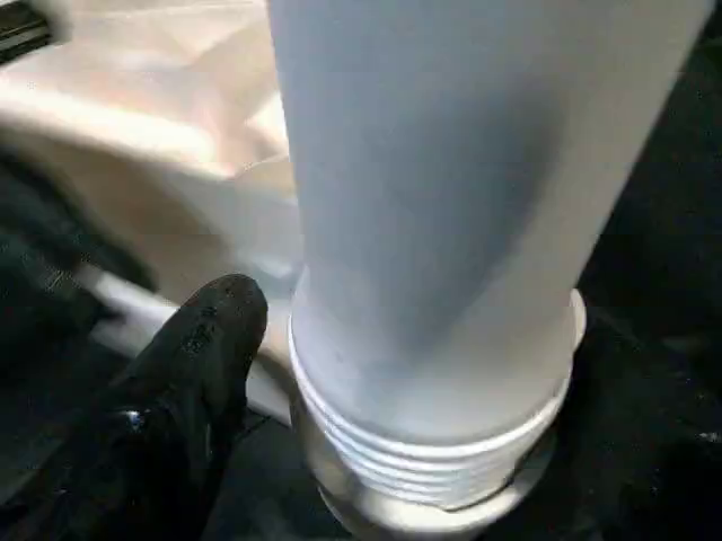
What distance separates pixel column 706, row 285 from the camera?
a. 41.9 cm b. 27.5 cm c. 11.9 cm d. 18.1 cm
d.
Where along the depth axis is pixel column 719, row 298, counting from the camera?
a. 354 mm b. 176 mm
b.
